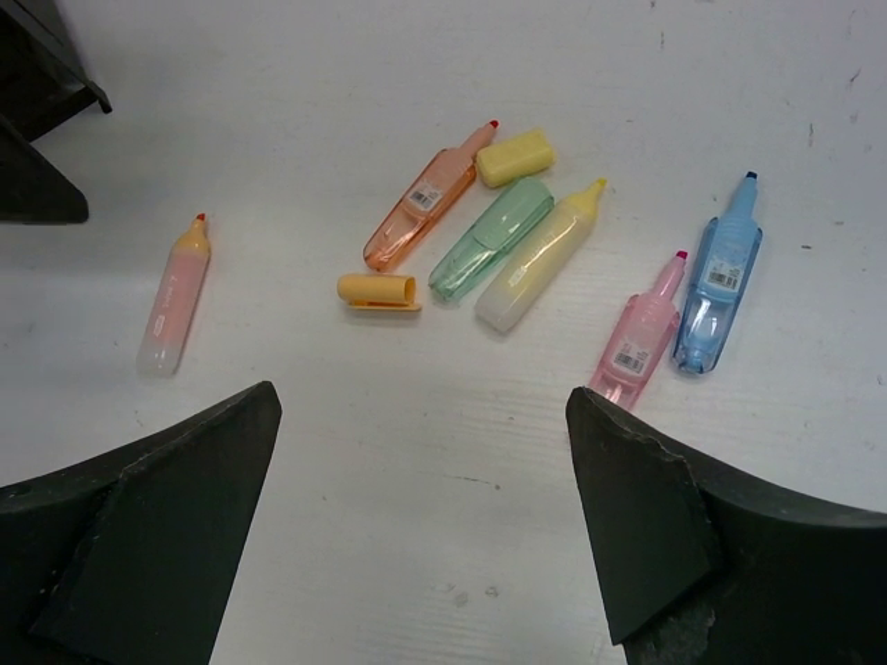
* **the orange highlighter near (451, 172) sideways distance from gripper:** 0.9 centimeters to the right
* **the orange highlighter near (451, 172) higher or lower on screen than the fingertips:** higher
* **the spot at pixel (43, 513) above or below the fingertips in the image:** below
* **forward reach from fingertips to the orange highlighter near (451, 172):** 19.3 centimeters
